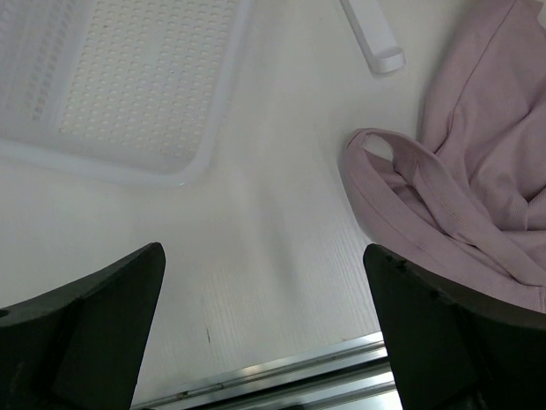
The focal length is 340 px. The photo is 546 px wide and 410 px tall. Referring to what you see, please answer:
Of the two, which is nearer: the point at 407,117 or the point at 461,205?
the point at 461,205

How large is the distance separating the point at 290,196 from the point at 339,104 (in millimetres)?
116

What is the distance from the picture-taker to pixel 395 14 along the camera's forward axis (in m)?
0.390

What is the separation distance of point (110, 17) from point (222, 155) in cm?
22.2

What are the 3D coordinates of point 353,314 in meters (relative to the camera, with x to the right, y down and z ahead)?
(0.082, 0.112, 0.348)

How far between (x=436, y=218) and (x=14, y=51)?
0.456 m

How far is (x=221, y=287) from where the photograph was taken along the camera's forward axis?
14.24 inches

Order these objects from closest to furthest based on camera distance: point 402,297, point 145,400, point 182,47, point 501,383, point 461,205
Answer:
point 501,383 → point 402,297 → point 461,205 → point 145,400 → point 182,47

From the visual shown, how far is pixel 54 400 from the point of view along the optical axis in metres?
0.075

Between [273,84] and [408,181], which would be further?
[273,84]

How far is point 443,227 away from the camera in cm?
32.8

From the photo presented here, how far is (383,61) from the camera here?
0.360 meters

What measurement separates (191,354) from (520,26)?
476 millimetres

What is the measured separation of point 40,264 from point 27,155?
0.492 ft

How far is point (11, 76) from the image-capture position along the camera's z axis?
0.350 m

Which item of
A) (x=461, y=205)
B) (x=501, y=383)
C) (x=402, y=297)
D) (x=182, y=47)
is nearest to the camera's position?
(x=501, y=383)

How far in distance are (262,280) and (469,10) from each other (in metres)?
0.376

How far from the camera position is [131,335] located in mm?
115

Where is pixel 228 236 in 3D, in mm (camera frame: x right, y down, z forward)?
(-48, 34, 368)

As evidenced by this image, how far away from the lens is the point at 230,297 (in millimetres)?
359

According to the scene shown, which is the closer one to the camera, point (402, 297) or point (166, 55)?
point (402, 297)

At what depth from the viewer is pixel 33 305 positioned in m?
0.082

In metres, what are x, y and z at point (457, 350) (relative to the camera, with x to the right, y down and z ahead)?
(0.044, 0.035, 0.081)
